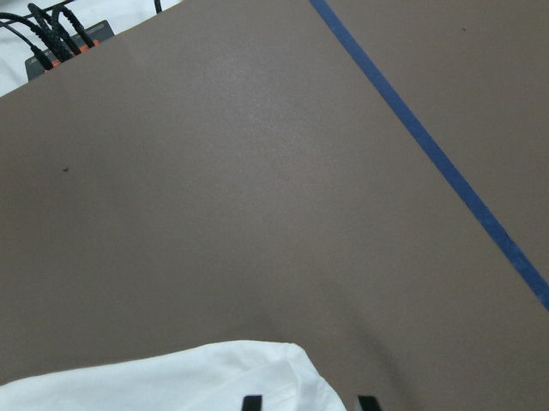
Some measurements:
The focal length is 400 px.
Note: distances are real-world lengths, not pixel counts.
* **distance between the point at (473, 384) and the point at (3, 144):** 0.34 m
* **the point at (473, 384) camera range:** 0.22 m
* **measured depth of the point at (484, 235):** 0.24 m
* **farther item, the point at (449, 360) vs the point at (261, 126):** the point at (261, 126)
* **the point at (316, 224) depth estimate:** 0.25 m
